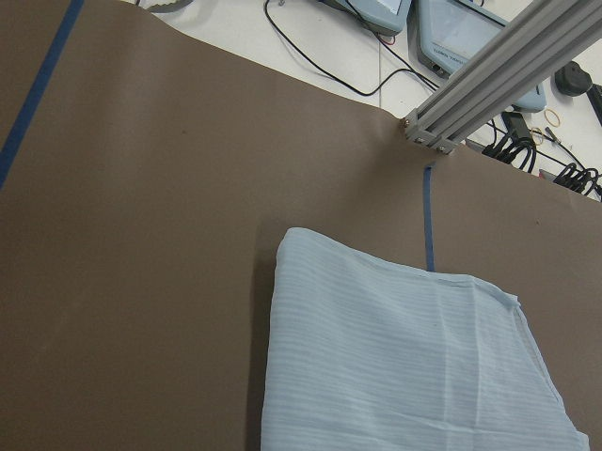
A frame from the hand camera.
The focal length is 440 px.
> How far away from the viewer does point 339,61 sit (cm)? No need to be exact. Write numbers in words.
sixty-nine centimetres
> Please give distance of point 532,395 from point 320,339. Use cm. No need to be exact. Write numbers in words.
twenty-five centimetres
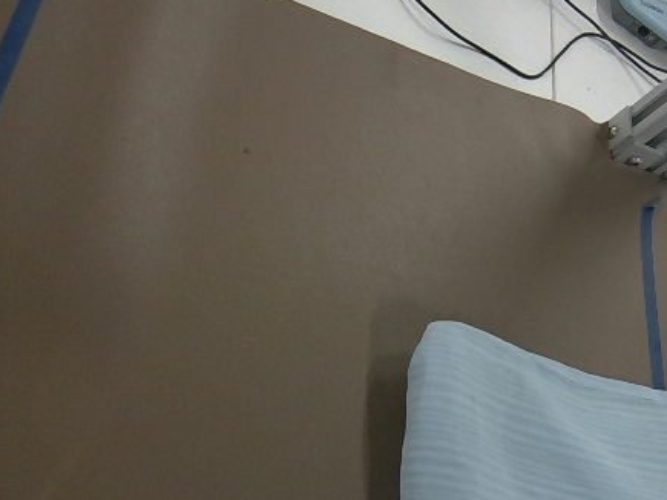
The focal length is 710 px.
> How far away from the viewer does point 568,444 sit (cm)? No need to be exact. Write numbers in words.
thirty-eight centimetres
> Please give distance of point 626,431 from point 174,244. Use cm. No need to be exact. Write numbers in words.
twenty-seven centimetres
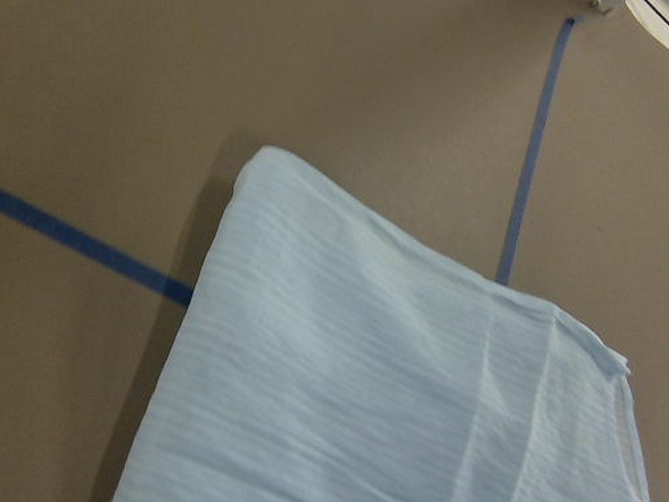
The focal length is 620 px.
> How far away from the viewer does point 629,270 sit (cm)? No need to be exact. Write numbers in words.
forty-seven centimetres
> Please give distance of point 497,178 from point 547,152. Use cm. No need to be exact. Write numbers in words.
six centimetres
